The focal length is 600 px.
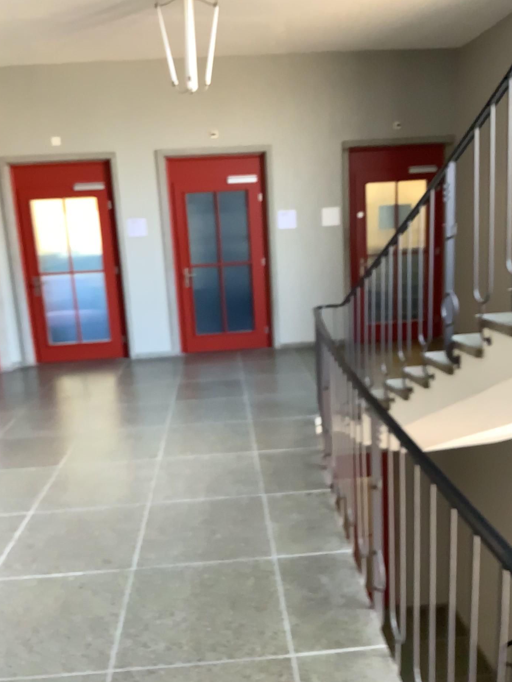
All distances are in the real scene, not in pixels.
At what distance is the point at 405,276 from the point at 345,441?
1198 millimetres

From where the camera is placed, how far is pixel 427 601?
1.78 meters

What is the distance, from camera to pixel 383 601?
92.8 inches

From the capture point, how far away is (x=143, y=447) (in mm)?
4380

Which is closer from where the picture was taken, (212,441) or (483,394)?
(483,394)

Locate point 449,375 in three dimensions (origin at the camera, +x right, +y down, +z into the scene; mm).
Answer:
(1076, 192, 3310)

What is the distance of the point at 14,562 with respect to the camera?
2.96 m

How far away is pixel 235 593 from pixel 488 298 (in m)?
1.77

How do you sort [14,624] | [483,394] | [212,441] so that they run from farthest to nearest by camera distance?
[212,441] → [483,394] → [14,624]

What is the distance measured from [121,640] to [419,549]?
130 cm

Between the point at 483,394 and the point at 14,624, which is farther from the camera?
the point at 483,394

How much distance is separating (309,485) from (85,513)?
1.33 meters

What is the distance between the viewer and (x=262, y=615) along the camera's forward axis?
249 cm

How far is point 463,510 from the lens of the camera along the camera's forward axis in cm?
140

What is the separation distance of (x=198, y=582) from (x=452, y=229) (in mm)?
2127

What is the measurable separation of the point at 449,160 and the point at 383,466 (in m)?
1.66

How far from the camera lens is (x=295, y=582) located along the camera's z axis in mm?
2703

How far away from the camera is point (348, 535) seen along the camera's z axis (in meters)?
2.99

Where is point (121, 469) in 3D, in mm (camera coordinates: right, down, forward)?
(-905, 865, 4013)

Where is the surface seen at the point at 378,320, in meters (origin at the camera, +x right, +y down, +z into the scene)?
(0.83, -0.14, 4.05)

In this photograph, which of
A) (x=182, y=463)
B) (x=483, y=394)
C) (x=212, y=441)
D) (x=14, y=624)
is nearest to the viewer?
(x=14, y=624)

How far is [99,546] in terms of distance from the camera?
3076mm
